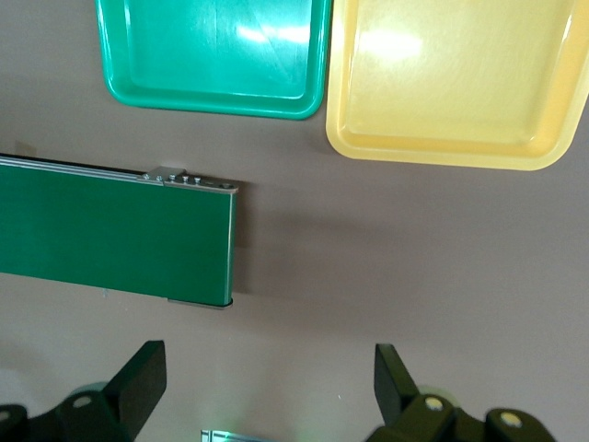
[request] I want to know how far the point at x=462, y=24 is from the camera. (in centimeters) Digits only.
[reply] 37.2
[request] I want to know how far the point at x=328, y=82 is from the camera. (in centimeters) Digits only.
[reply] 39.8
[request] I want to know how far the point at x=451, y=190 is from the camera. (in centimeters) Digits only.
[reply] 43.8
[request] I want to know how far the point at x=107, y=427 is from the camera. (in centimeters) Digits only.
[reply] 9.0
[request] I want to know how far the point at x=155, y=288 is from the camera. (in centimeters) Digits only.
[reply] 45.1
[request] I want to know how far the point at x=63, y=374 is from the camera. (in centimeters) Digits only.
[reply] 62.5
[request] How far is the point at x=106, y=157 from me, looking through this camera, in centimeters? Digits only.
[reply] 46.9
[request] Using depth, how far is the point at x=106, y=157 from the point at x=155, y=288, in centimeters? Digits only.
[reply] 18.6
